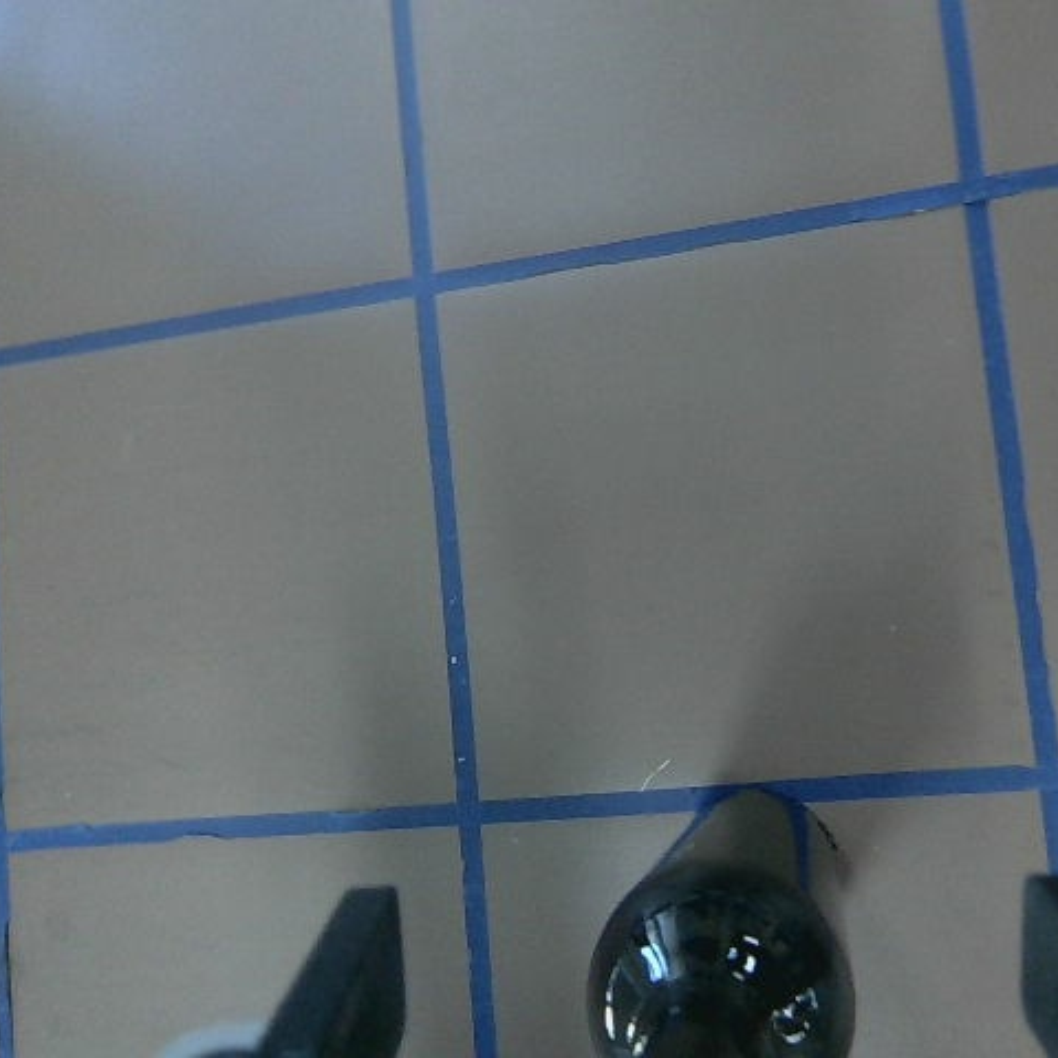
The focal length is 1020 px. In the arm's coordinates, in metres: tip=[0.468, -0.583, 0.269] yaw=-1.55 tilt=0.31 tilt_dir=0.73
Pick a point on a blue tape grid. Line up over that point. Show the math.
Blue tape grid: pixel (979, 188)
Going straight down, the gripper lands at: (796, 758)
Offset right in the image ≈ 0.085 m
Offset up in the image ≈ 0.235 m
Image right, in the arm's axes = (cos(yaw), sin(yaw)) = (cos(-1.55), sin(-1.55)) = (0.021, -1.000)
Image up, in the arm's axes = (-sin(yaw), cos(yaw)) = (1.000, 0.021)
Move = offset right × image right + offset up × image up = 0.085 × (0.021, -1.000) + 0.235 × (1.000, 0.021) = (0.237, -0.080) m
New position = tip + move = (0.468, -0.583) + (0.237, -0.080) = (0.705, -0.663) m
Distance to move = √(0.237² + (-0.080)²) = 0.250 m
Lined up before moving (within 0.02 m)? 0.250 ≥ 0.02, so no
